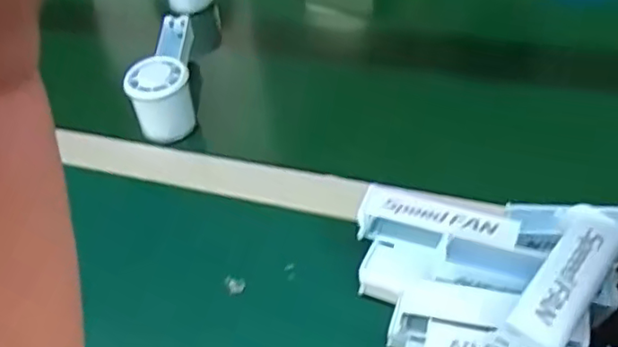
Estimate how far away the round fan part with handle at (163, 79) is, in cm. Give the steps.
Opposite edges: (167, 14), (171, 144)
Actual size ≈ 12.7 cm
Size in pixels = sqrt((171 - 167)^2 + (144 - 14)^2) = 130 px
Focal length ≈ 600 px
Depth = focal length * actual size / size in pixels = 600 * 12.7 / 130 = 58.6 cm
